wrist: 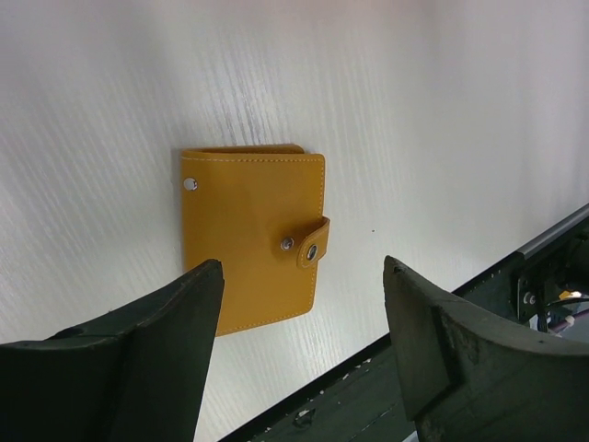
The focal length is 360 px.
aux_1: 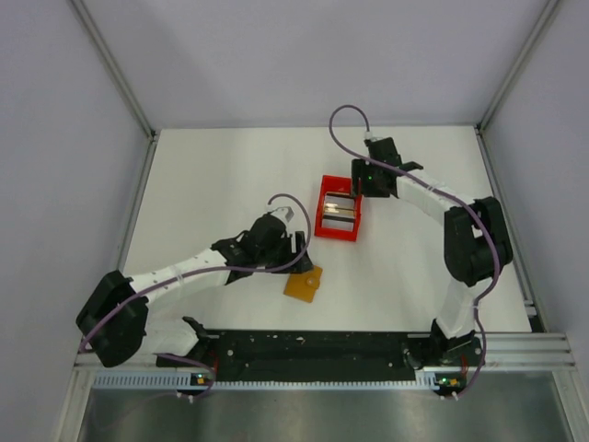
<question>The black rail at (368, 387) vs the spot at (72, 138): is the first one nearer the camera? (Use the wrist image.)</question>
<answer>No.</answer>
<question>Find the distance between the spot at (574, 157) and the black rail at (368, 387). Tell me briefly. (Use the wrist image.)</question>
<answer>~12.2 inches</answer>
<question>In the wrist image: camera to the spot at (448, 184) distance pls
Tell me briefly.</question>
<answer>Roughly 11.1 inches.</answer>
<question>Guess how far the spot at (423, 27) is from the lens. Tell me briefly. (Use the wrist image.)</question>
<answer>Looks like 9.0 inches.</answer>
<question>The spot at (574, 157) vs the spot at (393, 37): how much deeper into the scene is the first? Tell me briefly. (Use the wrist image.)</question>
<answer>It's 5.6 inches farther away.</answer>
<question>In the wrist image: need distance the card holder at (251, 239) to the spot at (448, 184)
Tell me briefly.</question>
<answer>Approximately 6.8 inches.</answer>
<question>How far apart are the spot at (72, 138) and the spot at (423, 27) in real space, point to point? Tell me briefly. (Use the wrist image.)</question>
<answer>I'd say 8.4 inches.</answer>
